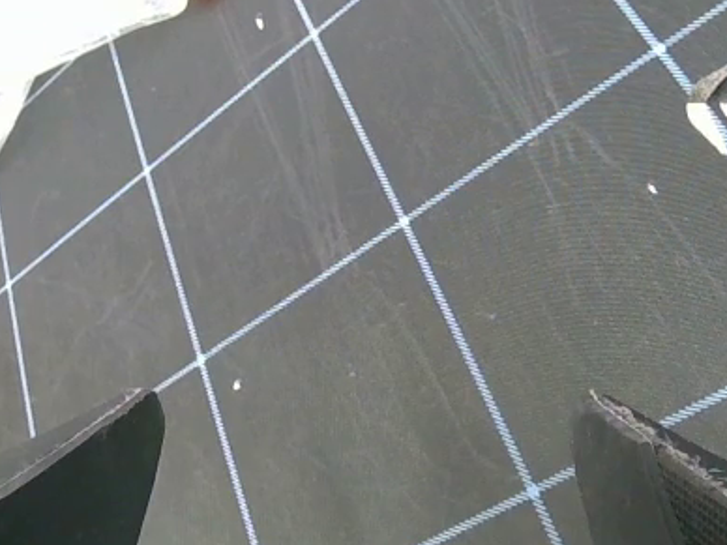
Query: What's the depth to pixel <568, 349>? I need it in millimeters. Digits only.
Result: 231
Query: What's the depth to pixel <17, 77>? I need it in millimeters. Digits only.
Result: 437
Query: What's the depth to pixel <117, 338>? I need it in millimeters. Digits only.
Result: 336
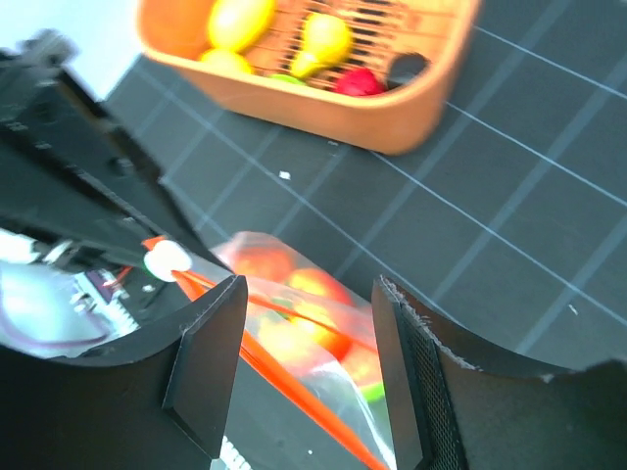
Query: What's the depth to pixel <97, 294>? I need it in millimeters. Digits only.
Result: 592
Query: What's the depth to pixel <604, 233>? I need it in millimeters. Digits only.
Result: 415
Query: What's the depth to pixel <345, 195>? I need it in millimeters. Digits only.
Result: 509
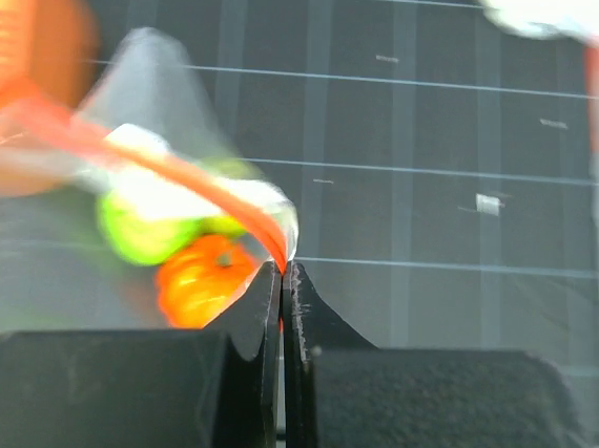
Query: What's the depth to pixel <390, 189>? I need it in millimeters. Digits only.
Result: 477
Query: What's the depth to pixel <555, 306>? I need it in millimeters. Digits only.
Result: 472
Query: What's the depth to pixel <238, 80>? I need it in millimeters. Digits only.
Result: 482
